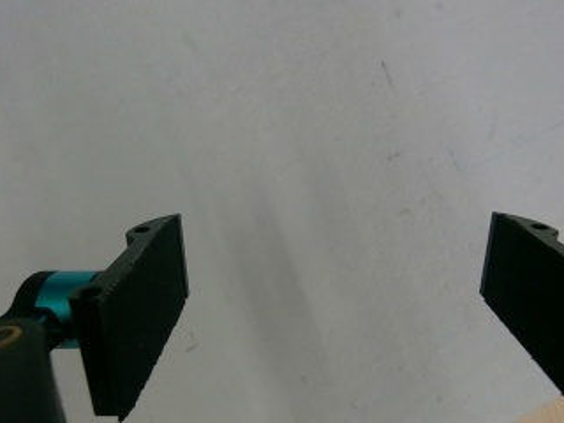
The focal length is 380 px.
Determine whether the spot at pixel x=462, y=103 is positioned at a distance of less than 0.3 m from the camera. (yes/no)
yes
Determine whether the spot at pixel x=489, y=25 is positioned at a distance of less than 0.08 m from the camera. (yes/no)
no
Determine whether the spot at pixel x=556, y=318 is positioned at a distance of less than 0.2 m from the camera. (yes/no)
yes
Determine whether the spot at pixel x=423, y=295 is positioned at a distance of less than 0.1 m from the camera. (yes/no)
no
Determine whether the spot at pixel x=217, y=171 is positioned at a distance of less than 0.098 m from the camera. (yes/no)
no
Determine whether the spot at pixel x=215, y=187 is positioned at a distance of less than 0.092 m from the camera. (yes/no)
no
